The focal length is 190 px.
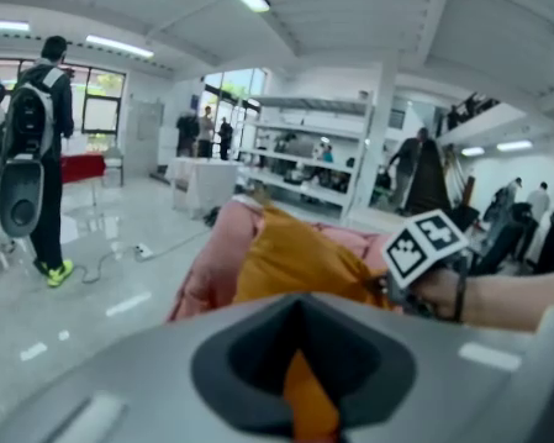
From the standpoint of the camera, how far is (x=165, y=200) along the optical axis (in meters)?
2.899

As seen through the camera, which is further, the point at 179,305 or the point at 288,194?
the point at 288,194

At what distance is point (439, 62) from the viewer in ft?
4.616

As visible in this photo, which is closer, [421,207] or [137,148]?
[137,148]

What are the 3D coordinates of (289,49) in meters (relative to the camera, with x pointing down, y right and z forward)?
(-2.490, 0.126, 2.075)

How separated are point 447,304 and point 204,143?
174.05 inches

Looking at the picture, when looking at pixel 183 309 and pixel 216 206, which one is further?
pixel 216 206

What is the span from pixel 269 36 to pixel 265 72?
5.501m

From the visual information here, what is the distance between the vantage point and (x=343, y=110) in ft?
7.392

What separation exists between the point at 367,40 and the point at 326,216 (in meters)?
2.613

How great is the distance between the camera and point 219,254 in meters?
0.527

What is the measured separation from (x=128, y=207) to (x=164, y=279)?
1742mm

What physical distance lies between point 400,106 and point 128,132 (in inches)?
359.07

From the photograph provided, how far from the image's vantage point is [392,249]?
23.3 centimetres

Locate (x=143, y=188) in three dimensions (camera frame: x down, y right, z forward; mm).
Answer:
(-609, -2650, 3288)

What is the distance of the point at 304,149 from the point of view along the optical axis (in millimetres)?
2362

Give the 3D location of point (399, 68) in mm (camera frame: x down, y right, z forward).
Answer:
(-2091, 1646, 1743)

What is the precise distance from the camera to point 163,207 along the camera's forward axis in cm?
260.1

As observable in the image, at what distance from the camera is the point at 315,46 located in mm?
2112

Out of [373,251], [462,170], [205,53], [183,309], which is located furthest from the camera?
[462,170]

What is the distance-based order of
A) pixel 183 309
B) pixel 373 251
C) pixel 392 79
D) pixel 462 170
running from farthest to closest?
1. pixel 462 170
2. pixel 392 79
3. pixel 373 251
4. pixel 183 309

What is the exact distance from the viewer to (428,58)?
1459 millimetres

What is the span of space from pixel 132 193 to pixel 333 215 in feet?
11.532
